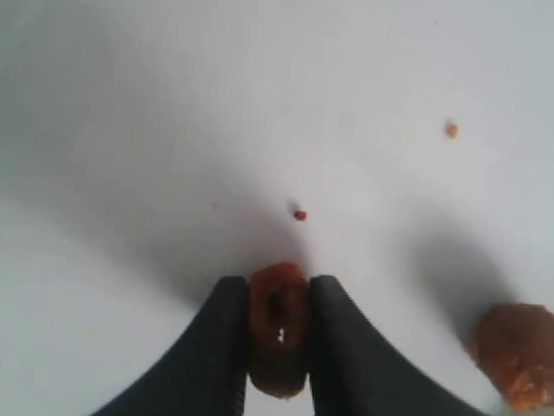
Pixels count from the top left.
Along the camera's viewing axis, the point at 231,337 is 9 cm out.
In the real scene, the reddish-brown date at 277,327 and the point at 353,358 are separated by 3 cm, point to point.
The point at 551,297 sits 13 cm from the camera.
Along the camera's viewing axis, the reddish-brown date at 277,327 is 11 cm out.
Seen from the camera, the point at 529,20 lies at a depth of 12 cm.
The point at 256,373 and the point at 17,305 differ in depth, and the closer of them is the point at 256,373.
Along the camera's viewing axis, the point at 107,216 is 13 cm out.
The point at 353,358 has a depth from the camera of 8 cm.
